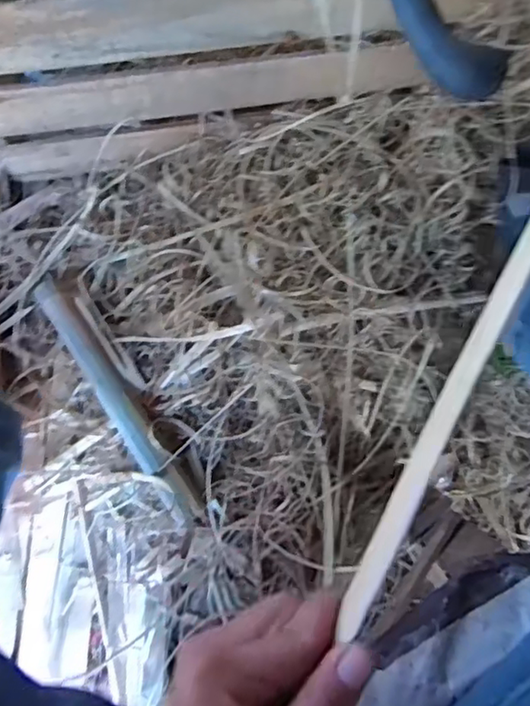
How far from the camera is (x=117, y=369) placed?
740 mm

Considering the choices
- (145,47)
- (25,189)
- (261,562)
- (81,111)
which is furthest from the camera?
(25,189)

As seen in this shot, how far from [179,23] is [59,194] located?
0.362 metres

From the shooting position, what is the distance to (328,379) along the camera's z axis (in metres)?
0.696

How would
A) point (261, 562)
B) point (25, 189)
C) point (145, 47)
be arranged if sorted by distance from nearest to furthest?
point (145, 47) → point (261, 562) → point (25, 189)

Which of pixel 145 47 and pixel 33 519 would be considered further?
pixel 33 519

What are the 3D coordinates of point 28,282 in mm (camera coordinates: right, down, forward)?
(-320, -100, 761)

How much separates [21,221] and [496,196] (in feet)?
2.062

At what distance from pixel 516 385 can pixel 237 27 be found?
526 millimetres

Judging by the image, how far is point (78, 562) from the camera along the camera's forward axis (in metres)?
0.753

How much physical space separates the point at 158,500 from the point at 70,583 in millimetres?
150

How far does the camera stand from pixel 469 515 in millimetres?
751

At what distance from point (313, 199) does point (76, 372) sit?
1.285 ft

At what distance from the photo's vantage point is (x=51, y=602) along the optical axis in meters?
0.739

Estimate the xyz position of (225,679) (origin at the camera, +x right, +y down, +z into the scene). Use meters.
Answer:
(-0.017, 0.128, 0.255)

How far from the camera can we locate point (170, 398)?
73.5cm

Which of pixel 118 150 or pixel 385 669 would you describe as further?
pixel 118 150

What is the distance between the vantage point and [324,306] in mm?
686

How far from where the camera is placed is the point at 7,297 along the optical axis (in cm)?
75.9

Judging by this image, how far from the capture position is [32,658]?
73.3cm

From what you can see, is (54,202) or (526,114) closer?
(526,114)

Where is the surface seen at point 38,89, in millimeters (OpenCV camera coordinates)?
(-250, -293, 589)

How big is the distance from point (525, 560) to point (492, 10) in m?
0.500
